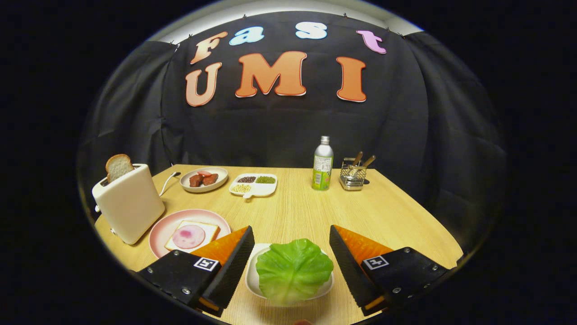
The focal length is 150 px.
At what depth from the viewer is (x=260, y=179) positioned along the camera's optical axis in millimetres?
567

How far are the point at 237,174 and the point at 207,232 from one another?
0.417 m

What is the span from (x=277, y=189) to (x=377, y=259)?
0.477 meters

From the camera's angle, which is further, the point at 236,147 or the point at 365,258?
the point at 236,147

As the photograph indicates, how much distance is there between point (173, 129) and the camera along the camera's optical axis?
2.660 feet

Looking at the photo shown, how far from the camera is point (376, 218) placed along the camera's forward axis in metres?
0.333

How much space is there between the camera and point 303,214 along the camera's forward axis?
380 millimetres

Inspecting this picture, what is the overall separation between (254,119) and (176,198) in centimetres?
57.8

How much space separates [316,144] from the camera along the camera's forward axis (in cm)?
74.8

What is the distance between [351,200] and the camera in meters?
0.439

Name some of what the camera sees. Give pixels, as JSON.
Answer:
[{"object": "leafy greens", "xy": [294, 270]}, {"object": "white tray", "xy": [251, 277]}]

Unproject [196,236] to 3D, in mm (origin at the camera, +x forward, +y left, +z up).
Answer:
(223, 198, -160)

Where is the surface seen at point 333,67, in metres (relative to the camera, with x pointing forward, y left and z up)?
(0.552, -0.204, 0.586)

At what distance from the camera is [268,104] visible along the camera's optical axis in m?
0.684

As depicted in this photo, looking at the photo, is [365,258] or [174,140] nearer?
[365,258]

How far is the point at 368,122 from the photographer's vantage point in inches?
25.92

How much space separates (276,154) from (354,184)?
1.508 feet
